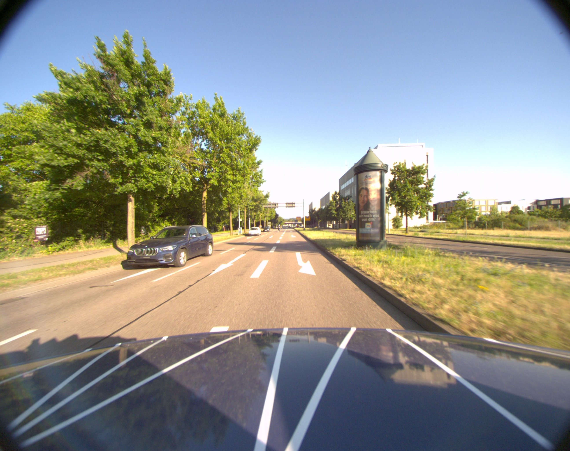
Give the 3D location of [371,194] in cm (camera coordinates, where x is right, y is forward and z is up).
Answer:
(424, 988, 163)

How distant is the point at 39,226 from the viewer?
1093 cm

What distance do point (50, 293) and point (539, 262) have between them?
18.1 m

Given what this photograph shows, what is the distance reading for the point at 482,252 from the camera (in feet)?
39.7

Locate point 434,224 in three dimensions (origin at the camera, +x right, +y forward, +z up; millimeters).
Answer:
(42916, 57831, 1064)

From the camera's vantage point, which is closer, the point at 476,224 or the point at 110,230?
the point at 110,230

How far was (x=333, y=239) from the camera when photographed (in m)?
17.0

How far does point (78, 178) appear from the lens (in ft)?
29.8

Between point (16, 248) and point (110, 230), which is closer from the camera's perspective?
point (16, 248)

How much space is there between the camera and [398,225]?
5378 centimetres

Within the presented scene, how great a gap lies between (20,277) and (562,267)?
2005 centimetres

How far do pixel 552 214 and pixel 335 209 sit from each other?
59085 mm

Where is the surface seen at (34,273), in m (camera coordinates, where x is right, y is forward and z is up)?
(-9.72, 7.73, -1.77)

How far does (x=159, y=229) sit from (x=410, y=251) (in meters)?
23.0

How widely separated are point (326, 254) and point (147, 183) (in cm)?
1014

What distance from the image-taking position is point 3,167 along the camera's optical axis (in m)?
13.5

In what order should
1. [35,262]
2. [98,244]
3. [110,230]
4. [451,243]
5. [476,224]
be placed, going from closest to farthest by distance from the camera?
[35,262]
[98,244]
[110,230]
[451,243]
[476,224]

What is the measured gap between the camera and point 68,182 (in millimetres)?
8190

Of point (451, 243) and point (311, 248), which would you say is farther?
point (451, 243)

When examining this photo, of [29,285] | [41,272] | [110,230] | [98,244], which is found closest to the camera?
[29,285]

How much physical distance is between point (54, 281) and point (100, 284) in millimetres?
1416

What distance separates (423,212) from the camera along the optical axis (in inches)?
1035

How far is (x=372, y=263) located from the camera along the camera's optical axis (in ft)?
32.1
